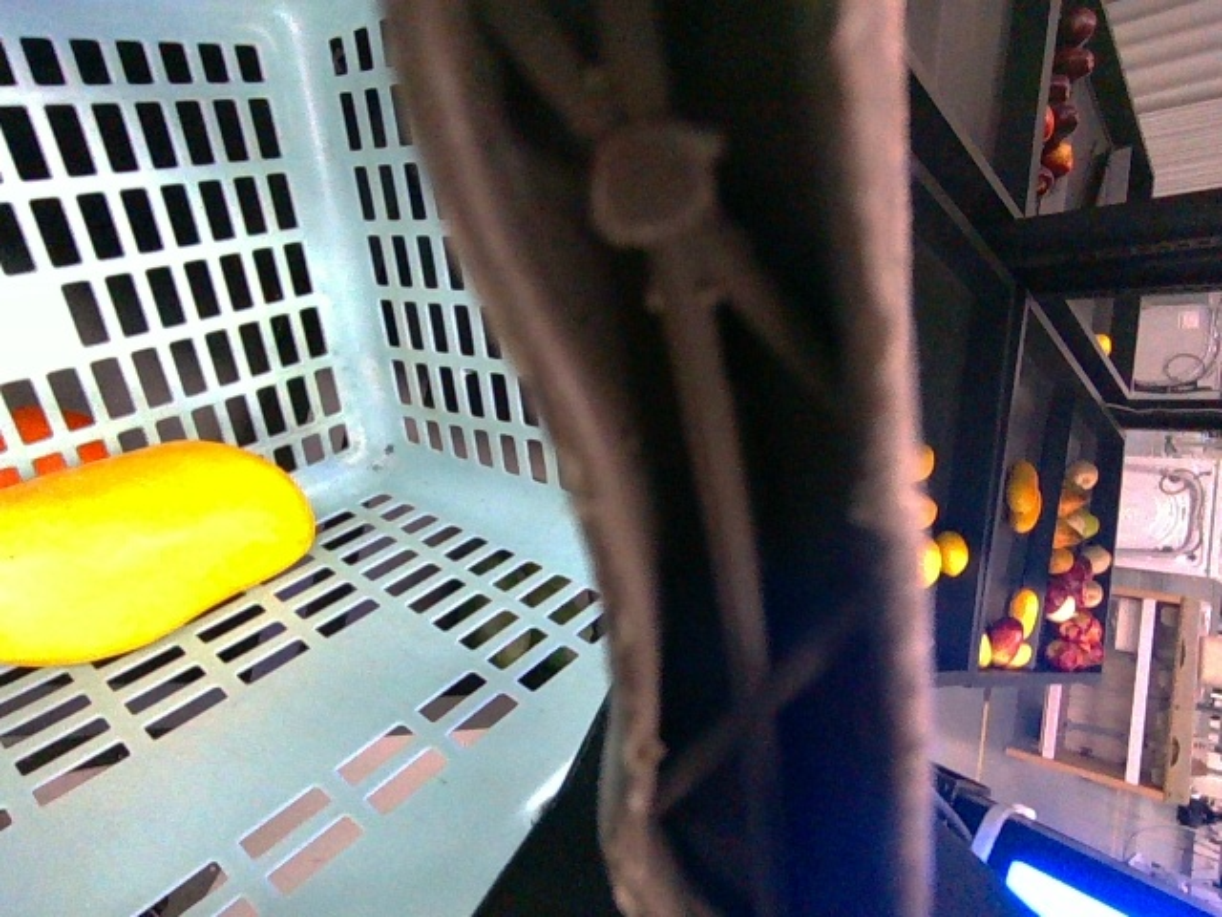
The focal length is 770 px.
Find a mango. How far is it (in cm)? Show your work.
Location: (134, 547)
Opposite edges: (124, 455), (168, 633)
Apparent size = sqrt((168 - 124)^2 + (633 - 455)^2) = 183 px
Real size ≈ 6.2 cm
Distance = focal length * real size / apparent size = 770 * 6.2 / 183 = 26.1 cm
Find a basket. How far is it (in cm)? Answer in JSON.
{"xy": [478, 505], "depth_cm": 32.9}
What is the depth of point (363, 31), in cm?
27.5
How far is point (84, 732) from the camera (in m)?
0.232
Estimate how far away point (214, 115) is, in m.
0.271
